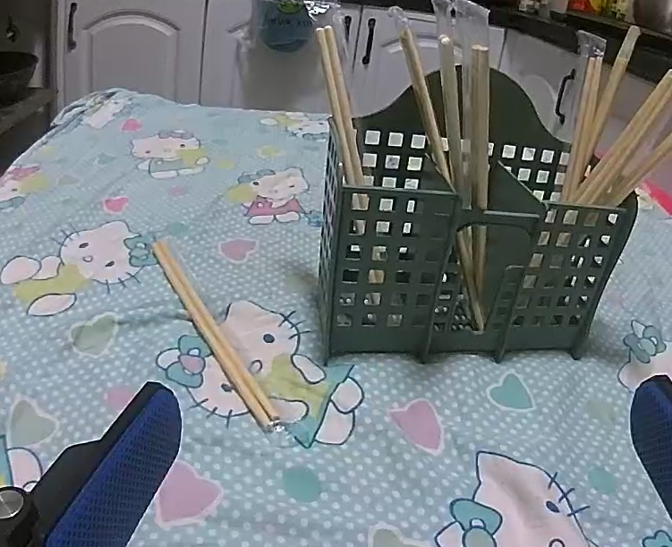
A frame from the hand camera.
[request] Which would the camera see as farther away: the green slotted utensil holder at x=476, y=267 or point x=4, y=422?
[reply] the green slotted utensil holder at x=476, y=267
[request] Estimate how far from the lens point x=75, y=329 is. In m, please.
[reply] ~0.303 m
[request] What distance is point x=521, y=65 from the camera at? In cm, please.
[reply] ~129.4 cm
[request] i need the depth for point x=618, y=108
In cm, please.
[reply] ~90.0 cm
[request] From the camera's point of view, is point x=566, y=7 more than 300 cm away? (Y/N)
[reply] N
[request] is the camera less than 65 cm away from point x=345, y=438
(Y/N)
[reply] Y
